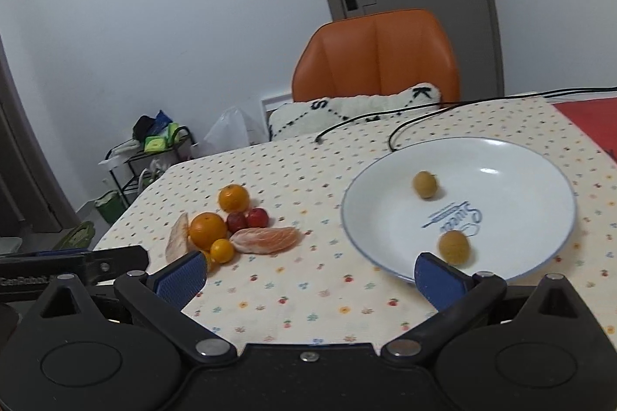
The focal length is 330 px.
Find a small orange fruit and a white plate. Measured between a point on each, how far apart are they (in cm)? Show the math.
Small orange fruit: at (233, 197), depth: about 37.4 cm
White plate: at (500, 193), depth: about 27.2 cm
Gap in the image plane: about 27.0 cm
Depth gap = 37.4 - 27.2 = 10.2 cm
Total distance = sqrt(gap in the image plane^2 + depth gap^2) = sqrt(27.0^2 + 10.2^2) = 28.9 cm
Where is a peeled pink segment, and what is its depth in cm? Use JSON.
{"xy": [250, 241], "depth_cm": 30.4}
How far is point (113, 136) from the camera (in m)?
2.02
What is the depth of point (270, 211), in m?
0.37
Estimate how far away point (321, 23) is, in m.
1.54
